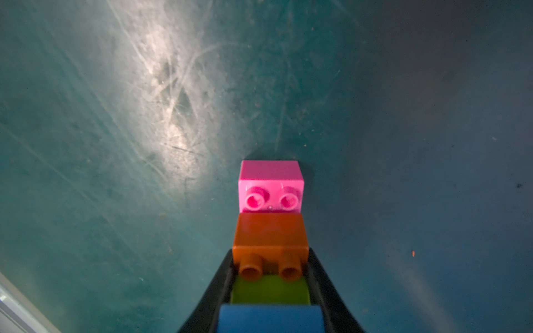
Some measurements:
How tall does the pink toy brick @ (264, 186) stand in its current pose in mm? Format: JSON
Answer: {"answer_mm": 25}
